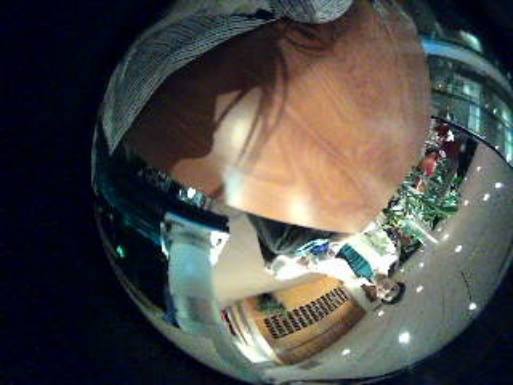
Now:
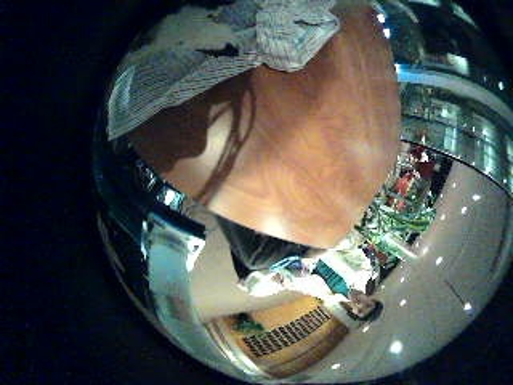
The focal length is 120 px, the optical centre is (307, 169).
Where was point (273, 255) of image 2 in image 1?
[298, 239]
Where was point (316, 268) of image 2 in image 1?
[341, 251]
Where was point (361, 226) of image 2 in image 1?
[387, 209]
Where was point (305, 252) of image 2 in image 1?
[331, 236]
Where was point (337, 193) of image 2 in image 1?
[369, 175]
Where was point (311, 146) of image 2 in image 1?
[343, 122]
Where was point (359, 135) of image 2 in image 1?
[393, 109]
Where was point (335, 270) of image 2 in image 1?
[361, 253]
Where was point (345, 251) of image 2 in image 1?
[370, 233]
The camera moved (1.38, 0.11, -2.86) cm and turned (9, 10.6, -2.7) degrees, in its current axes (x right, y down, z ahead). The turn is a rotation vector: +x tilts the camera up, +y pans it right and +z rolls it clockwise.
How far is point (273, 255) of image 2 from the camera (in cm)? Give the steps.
Match in image 1: (298, 239)
Lens distortion: too large to triangulate
Depth by eye ≈ 53.1 cm
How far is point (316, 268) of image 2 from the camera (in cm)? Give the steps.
Match in image 1: (341, 251)
Lens distortion: too large to triangulate
Depth by eye ≈ 70.8 cm
